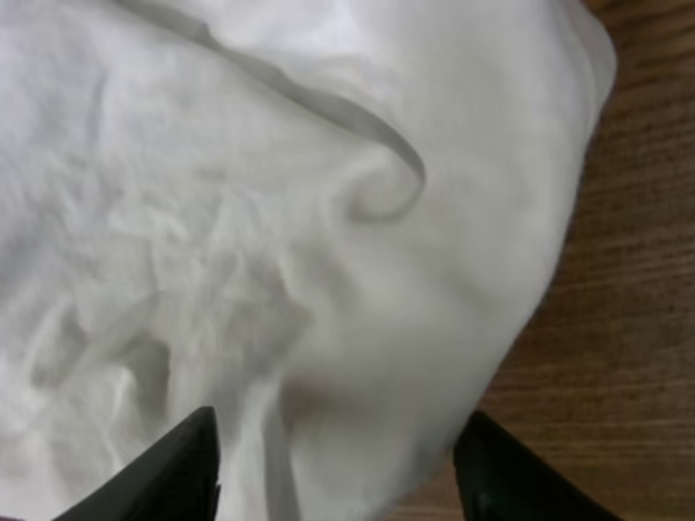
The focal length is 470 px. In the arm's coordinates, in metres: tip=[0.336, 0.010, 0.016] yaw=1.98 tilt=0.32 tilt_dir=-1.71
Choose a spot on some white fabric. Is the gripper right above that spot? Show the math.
White fabric: at (230, 194)
Where the gripper would land: (375, 370)
Error right in the picture: about -0.039 m
Error up in the picture: about 0.043 m
Picture right, in the arm's axes = (cos(yaw), sin(yaw)) = (cos(1.98), sin(1.98)) = (-0.398, 0.917)
Picture up, in the arm's axes = (-sin(yaw), cos(yaw)) = (-0.917, -0.398)
Move = error right * picture right + error up * picture up = -0.039 * (-0.398, 0.917) + 0.043 * (-0.917, -0.398) = (-0.024, -0.053) m
New position = tip + move = (0.336, 0.010) + (-0.024, -0.053) = (0.312, -0.043) m
Length of the move = sqrt((-0.024)^2 + (-0.053)^2) = 0.058 m
Lined up (within 0.02 m)? 0.058 >= 0.02, so no
